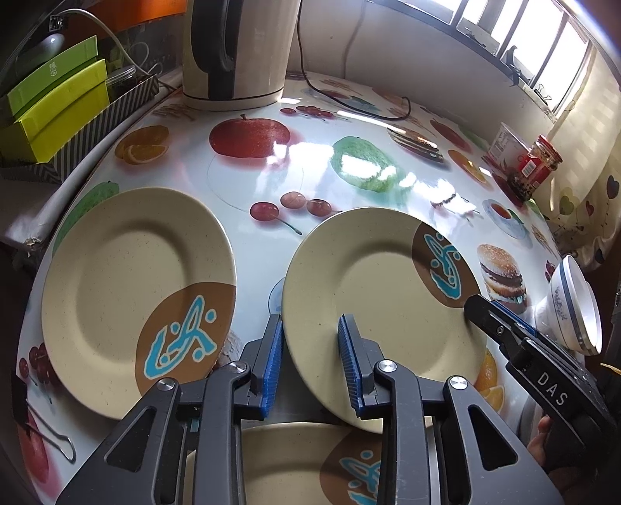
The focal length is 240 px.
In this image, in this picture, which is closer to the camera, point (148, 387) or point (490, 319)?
point (148, 387)

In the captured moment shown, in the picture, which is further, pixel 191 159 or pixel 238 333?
pixel 191 159

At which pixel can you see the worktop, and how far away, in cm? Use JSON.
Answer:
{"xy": [252, 248], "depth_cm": 15.1}

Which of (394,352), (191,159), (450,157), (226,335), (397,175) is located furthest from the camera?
(450,157)

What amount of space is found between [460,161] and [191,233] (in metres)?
0.380

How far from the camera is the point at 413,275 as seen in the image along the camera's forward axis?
0.153 meters

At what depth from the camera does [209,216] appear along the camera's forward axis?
0.133m

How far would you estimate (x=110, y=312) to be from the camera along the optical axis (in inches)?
4.04

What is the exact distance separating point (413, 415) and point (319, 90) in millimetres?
402

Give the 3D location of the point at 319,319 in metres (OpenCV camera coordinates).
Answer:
(0.006, 0.031, 0.121)

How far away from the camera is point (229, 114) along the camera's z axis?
9.00 inches

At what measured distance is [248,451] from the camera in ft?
0.277

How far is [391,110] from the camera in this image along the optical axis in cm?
33.1

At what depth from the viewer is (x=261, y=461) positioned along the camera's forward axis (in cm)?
8.4

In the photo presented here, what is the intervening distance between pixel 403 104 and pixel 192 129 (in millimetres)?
396

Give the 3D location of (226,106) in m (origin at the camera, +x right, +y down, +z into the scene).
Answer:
(-0.096, -0.181, 0.226)

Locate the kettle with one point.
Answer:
[236,51]

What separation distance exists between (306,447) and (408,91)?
0.605 m

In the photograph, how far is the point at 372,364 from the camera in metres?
0.079
